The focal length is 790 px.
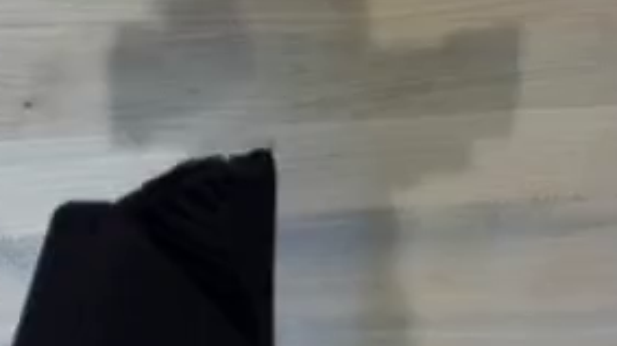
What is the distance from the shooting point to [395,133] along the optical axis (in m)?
0.386

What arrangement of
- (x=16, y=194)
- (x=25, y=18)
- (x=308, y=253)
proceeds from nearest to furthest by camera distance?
(x=25, y=18) < (x=16, y=194) < (x=308, y=253)

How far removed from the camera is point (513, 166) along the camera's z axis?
15.73 inches

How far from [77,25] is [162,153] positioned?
71mm

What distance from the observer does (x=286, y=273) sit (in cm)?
39.9

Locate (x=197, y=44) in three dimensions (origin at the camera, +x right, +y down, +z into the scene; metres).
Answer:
(-0.051, -0.059, 0.359)

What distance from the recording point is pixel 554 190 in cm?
40.7

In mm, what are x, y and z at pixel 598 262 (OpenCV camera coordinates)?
(150, 46, 423)

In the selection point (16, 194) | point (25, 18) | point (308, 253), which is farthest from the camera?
point (308, 253)

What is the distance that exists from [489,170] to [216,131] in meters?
0.136

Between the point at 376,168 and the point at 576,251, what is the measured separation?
0.117 metres

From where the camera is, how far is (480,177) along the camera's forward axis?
39.9cm

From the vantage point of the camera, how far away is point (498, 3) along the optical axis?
374 millimetres

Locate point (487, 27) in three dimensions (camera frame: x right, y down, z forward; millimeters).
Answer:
(85, -69, 376)

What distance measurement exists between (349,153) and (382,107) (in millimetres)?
27

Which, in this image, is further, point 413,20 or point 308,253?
point 308,253

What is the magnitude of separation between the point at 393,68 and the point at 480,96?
4.6cm

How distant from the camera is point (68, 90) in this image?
357mm

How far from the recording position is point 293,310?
15.97 inches

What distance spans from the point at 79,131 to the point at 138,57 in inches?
1.75

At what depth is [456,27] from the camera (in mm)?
374

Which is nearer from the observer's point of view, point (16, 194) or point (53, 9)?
point (53, 9)
